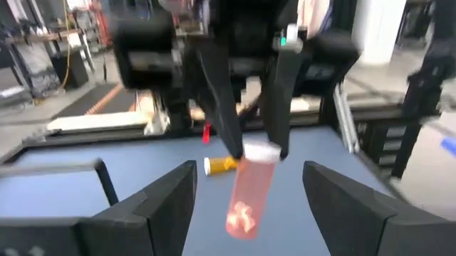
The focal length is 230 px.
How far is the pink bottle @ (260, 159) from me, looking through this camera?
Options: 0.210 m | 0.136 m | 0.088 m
0.136 m
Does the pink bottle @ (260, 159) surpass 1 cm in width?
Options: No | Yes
Yes
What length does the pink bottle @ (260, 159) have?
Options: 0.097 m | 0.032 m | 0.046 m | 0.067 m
0.067 m
